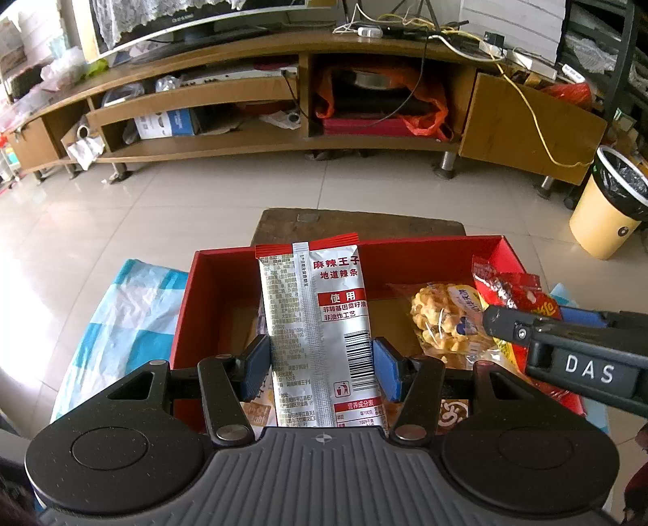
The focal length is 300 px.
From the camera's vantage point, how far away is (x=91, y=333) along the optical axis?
0.827ft

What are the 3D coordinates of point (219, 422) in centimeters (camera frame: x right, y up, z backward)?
(-2.5, -3.6, -6.3)

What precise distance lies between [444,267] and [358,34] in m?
0.651

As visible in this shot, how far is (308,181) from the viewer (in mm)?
807

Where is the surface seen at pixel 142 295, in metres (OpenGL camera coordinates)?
(-0.196, -0.025, -0.287)

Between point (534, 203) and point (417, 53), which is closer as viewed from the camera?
point (417, 53)

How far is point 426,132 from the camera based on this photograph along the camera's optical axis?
0.643m

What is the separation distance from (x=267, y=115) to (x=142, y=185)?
18.69 inches

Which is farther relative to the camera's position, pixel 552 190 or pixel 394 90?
pixel 552 190

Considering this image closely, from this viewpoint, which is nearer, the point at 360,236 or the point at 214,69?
the point at 360,236

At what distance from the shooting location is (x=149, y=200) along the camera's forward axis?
0.801 m

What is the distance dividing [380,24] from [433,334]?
0.749 m

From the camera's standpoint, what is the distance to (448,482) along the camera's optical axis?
43 millimetres

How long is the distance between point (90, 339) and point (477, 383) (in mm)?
341

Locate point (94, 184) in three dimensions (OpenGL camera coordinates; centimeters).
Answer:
(-89.9, 34.7, -90.5)

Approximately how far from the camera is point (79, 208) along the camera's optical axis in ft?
2.717

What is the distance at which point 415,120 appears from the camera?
2.195ft

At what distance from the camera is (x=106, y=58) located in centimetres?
79.3

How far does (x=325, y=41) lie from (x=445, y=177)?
1.679ft

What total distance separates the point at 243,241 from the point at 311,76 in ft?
1.402

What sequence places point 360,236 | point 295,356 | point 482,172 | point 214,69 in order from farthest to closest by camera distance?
1. point 482,172
2. point 214,69
3. point 360,236
4. point 295,356

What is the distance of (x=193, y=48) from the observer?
616 millimetres

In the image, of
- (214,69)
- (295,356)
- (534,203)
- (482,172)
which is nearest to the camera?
(295,356)
